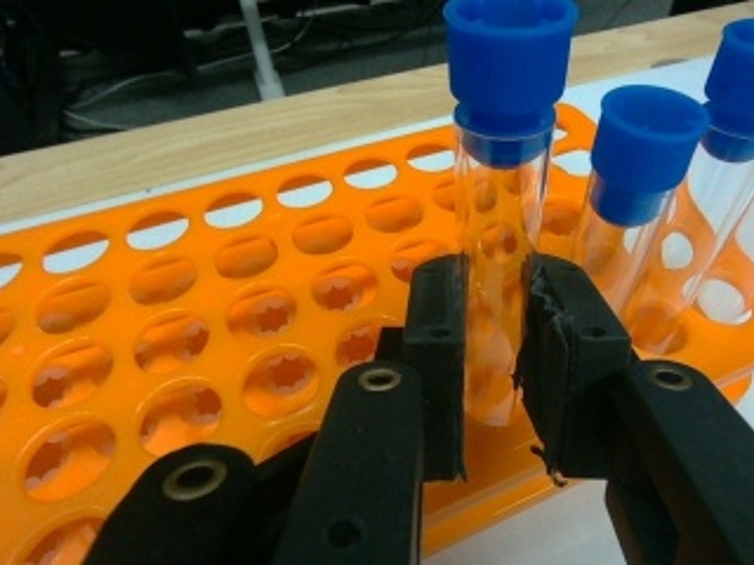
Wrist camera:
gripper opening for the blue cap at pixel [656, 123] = 1.4 cm
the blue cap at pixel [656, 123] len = 2.2 cm
